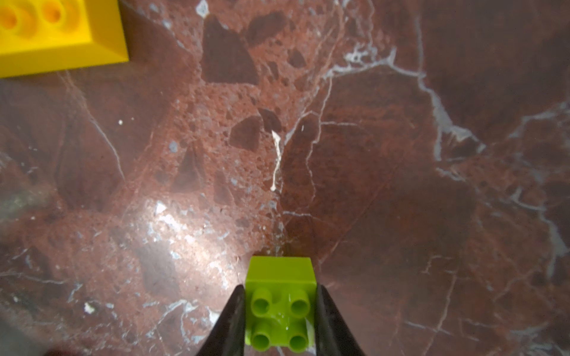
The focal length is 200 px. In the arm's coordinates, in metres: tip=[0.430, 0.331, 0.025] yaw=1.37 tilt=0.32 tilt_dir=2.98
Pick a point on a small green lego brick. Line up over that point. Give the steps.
Small green lego brick: at (280, 277)
Where the gripper would land: (279, 293)
Error right in the image ≈ 0.001 m
Error up in the image ≈ 0.011 m
Image right, in the arm's axes = (cos(yaw), sin(yaw)) = (cos(1.37), sin(1.37)) = (0.199, 0.980)
Image up, in the arm's axes = (-sin(yaw), cos(yaw)) = (-0.980, 0.199)
Move = error right × image right + error up × image up = 0.001 × (0.199, 0.980) + 0.011 × (-0.980, 0.199) = (-0.011, 0.003) m
Goal = tip + move = (0.430, 0.331) + (-0.011, 0.003) = (0.419, 0.334) m
Distance to move = √((-0.011)² + 0.003²) = 0.011 m
Lined up already (within 0.02 m)? 0.011 < 0.02, so yes
